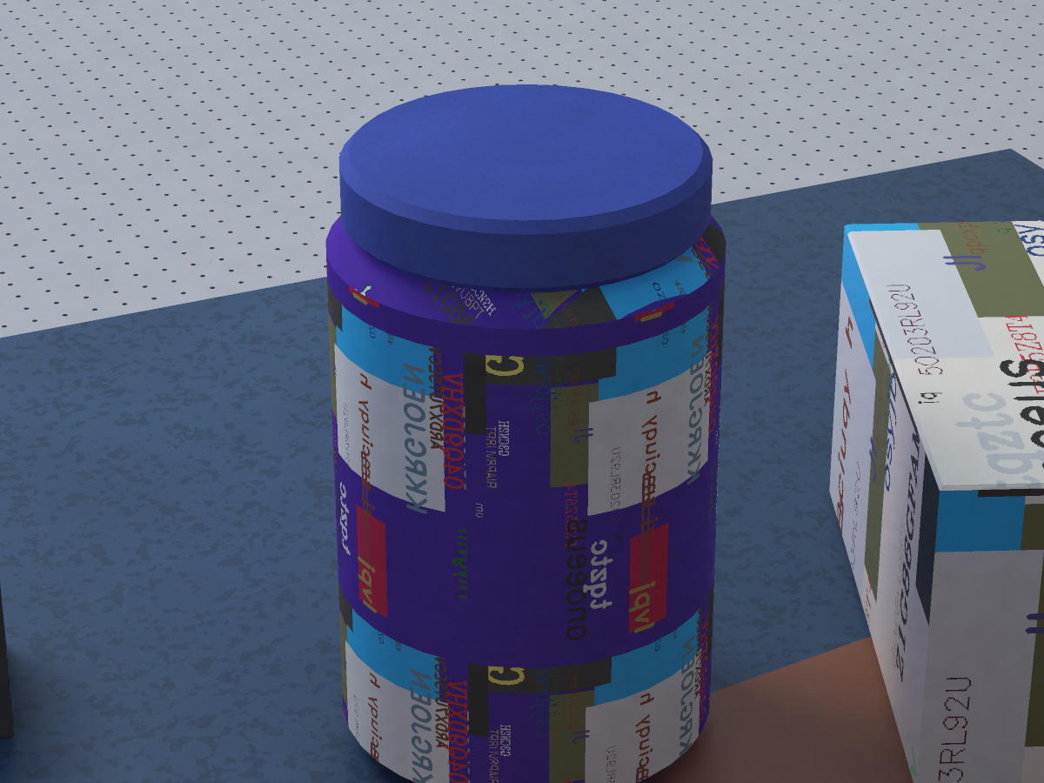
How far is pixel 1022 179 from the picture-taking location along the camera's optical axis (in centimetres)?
87.9

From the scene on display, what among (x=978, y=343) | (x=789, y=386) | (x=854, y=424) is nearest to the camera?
(x=978, y=343)

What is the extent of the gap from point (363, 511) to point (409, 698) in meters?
0.041

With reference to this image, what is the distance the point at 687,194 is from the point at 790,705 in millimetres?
138

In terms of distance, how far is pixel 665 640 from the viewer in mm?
570

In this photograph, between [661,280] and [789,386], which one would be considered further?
[789,386]

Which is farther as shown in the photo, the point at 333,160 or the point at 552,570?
the point at 333,160

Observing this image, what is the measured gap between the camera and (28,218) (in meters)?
2.841

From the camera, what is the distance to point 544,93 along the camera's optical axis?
0.577m

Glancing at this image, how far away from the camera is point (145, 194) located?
2896mm

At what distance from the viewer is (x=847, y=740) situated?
0.604 metres

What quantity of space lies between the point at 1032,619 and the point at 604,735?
0.090m

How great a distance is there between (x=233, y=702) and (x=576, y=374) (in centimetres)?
13.6

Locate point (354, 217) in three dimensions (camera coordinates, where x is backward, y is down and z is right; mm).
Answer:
(-540, -34, -32)

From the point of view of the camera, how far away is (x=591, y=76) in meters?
3.196

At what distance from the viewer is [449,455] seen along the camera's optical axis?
540mm

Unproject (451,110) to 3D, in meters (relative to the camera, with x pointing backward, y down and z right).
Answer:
(-0.568, -0.057, -0.014)

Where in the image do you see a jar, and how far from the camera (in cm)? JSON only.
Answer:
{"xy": [525, 434], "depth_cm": 53.4}
